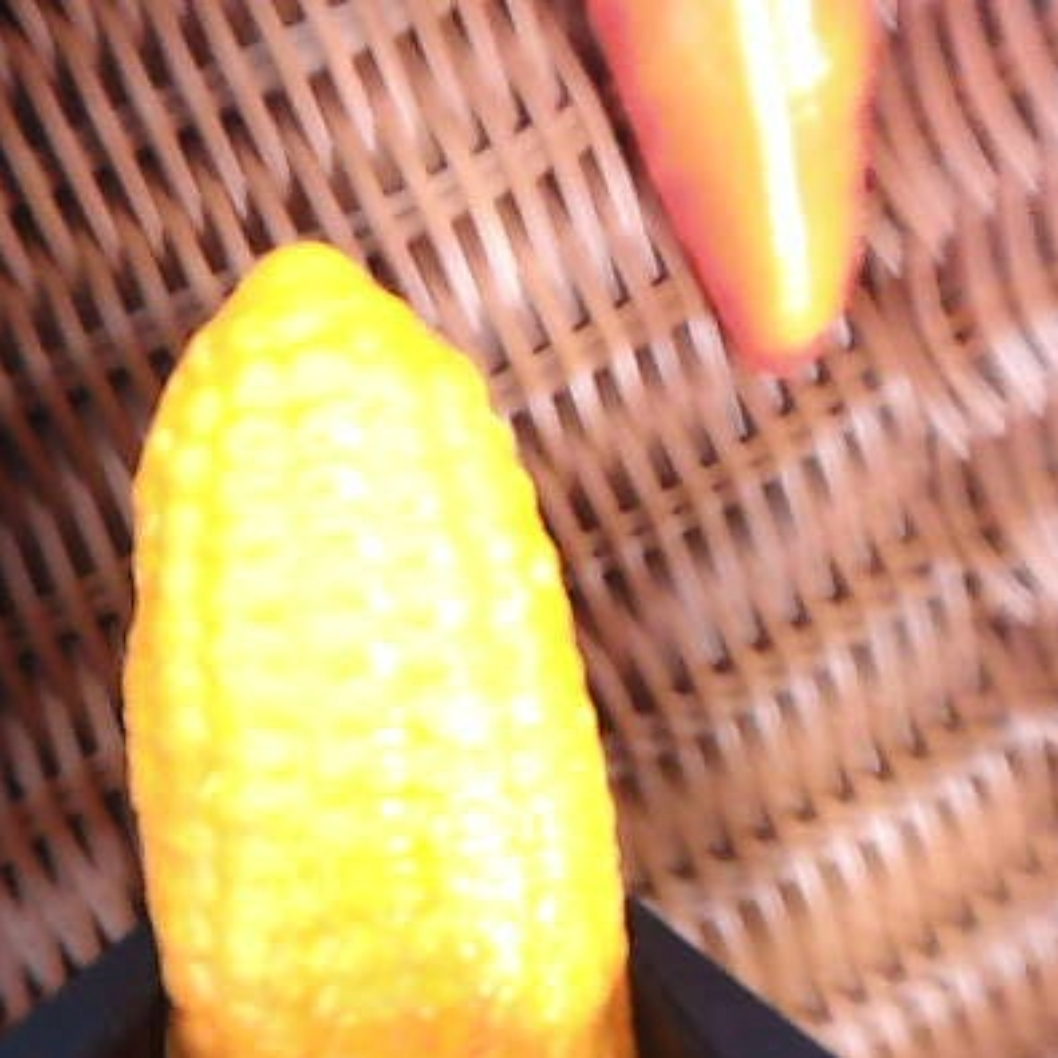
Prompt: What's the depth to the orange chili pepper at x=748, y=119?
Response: ~5.0 inches

